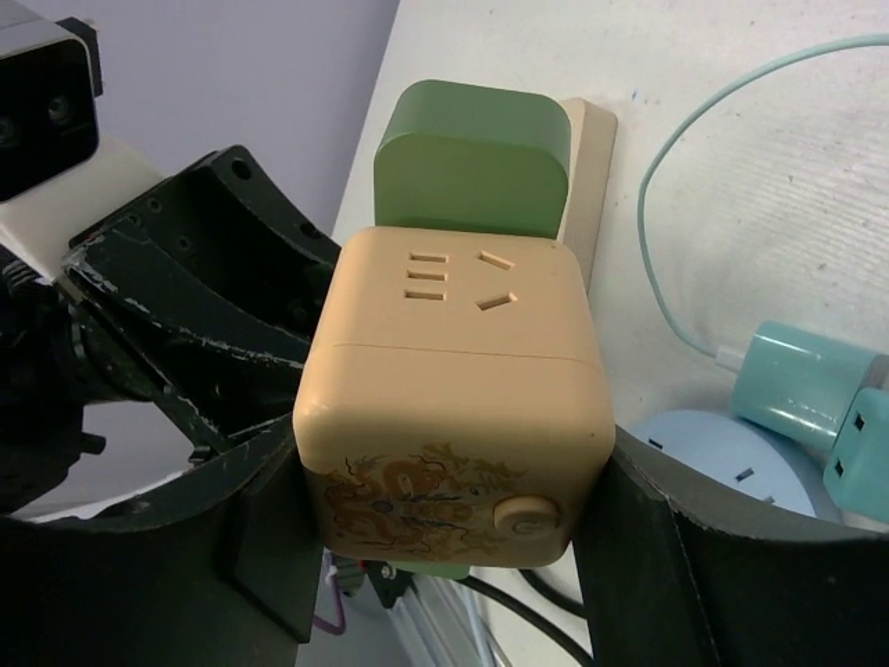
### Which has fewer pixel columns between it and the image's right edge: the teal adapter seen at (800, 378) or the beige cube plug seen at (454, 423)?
The teal adapter.

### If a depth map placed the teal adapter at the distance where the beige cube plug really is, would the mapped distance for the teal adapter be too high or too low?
Too low.

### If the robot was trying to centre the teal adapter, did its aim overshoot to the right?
No.

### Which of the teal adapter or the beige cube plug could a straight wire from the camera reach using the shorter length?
The beige cube plug.

